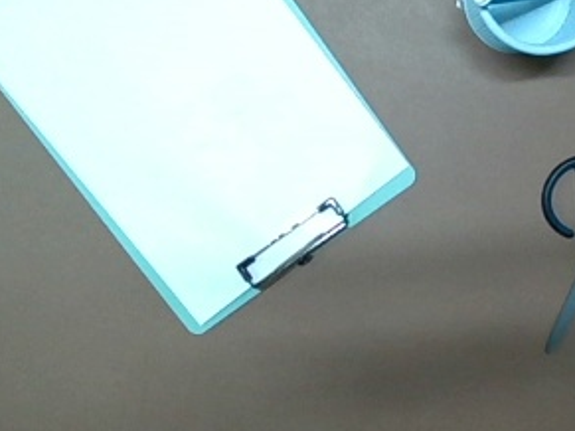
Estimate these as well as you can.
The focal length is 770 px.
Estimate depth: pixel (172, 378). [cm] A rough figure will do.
The estimated depth of pixel (172, 378) from the camera is 64 cm.
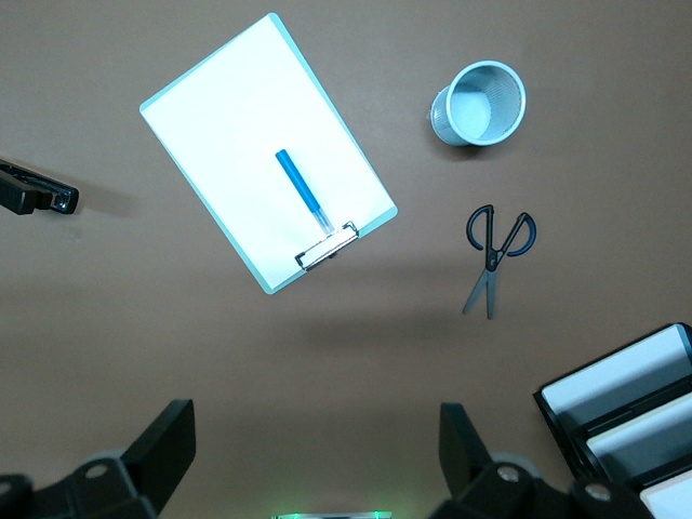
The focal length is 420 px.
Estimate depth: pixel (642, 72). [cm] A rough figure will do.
The estimated depth of pixel (642, 72) from the camera is 55 cm.
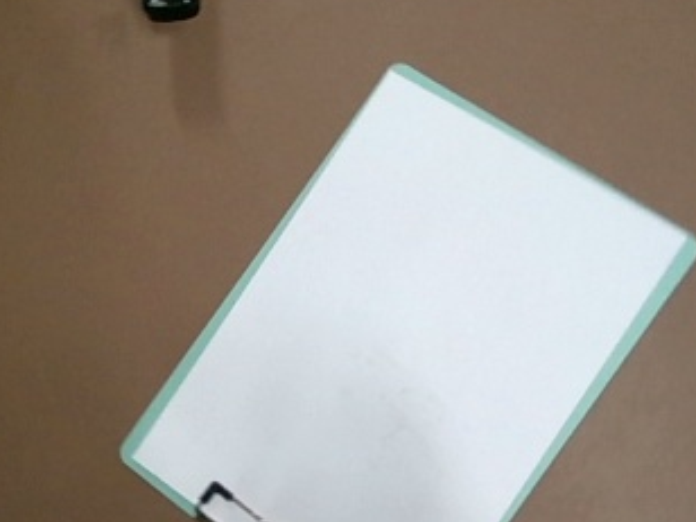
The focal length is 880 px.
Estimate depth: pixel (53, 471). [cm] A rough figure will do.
The estimated depth of pixel (53, 471) from the camera is 55 cm.
